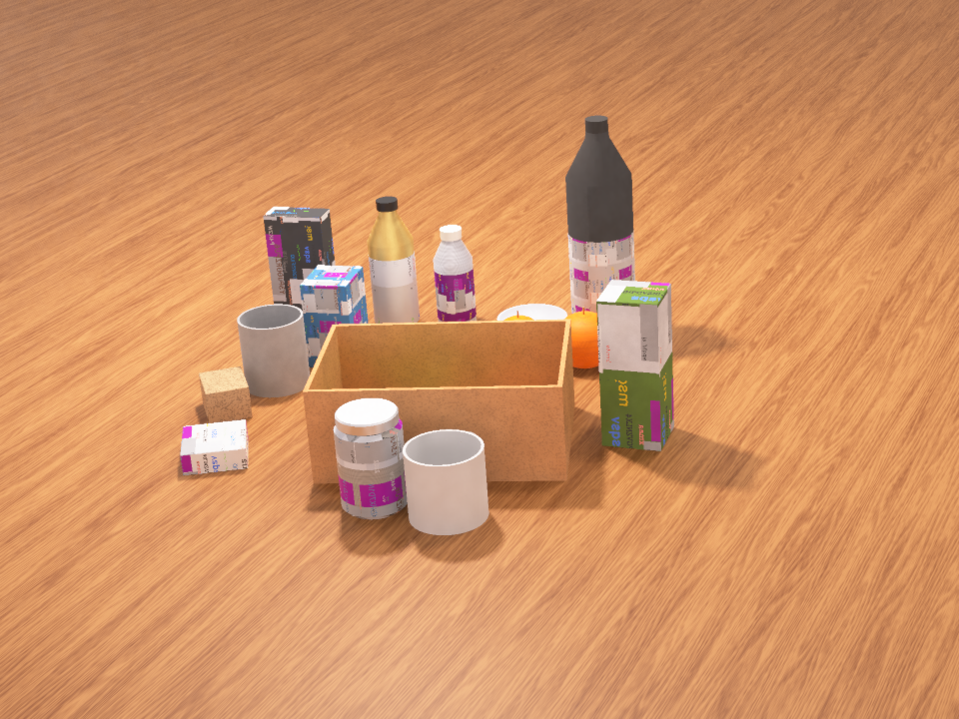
Of the jar at (370, 458) and the bottle at (598, 217), which one is farther from the camera? -> The bottle.
how far is it the spot at (529, 73) to the mug at (448, 486) -> 1.99m.
What's the depth to the mug at (448, 486)? -> 1.90m.
Range to the box at (635, 364)? -> 2.04m.
Estimate the camera's range to the spot at (439, 518). -> 1.92m.
How far does the spot at (305, 361) lie from the point of view of this shot? -> 2.30m.
The spot at (544, 543) — depth? -> 1.89m.
